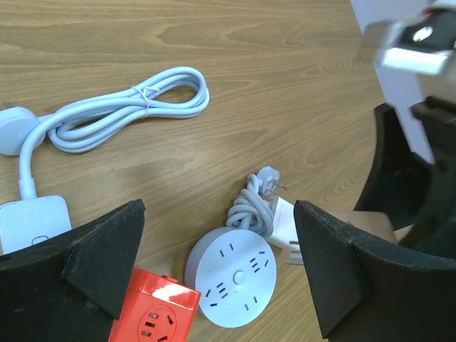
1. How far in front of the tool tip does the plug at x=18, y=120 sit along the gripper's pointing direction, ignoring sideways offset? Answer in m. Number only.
0.078
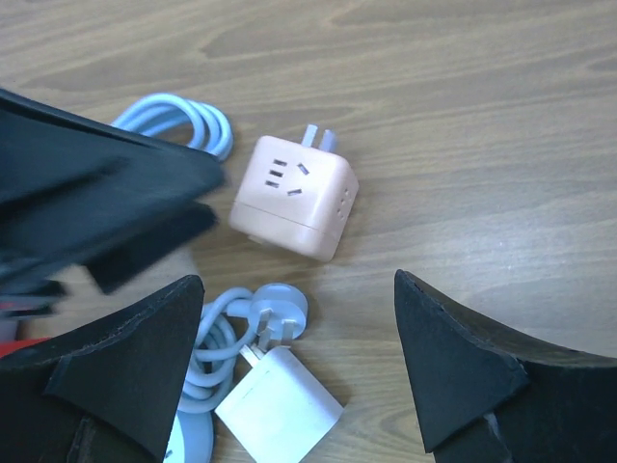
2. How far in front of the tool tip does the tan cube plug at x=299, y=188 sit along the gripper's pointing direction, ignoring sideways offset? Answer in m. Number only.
0.070
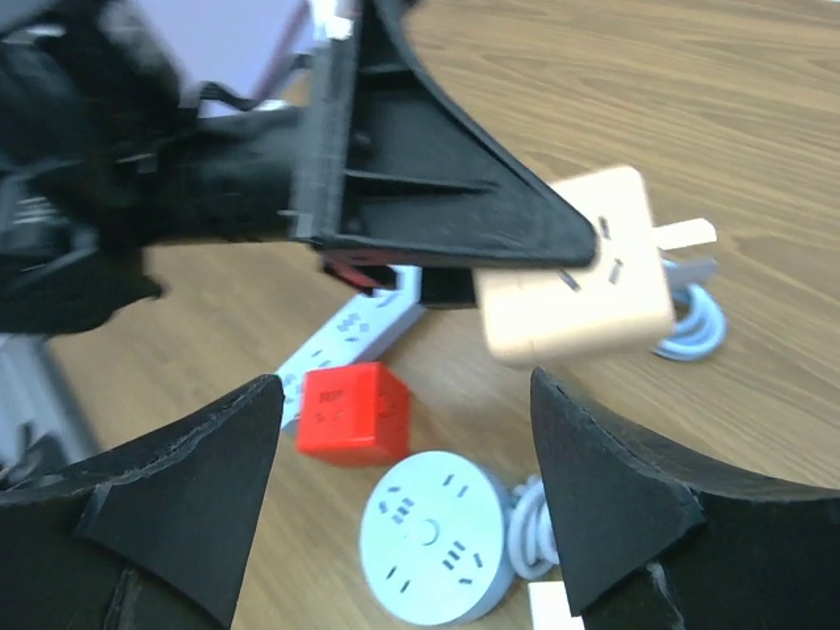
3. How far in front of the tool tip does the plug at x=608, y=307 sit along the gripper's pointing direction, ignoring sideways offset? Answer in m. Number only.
0.020
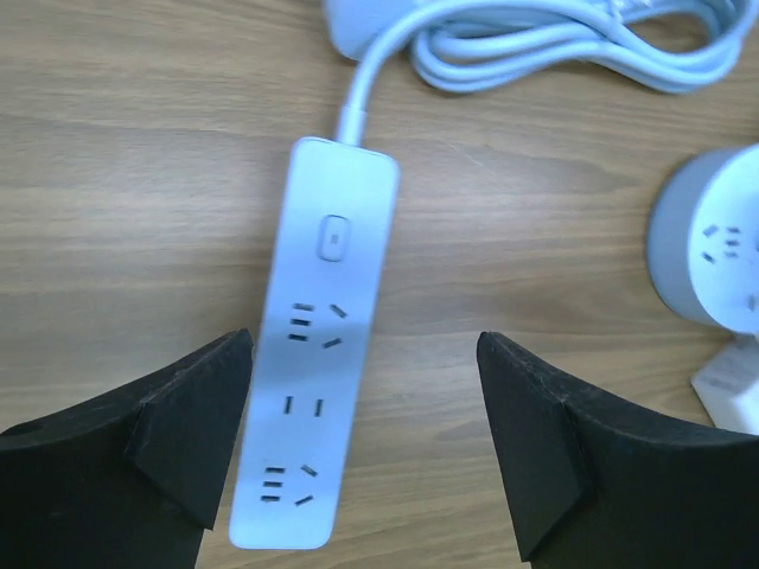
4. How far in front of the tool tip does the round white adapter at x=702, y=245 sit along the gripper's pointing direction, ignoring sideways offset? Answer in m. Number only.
0.082
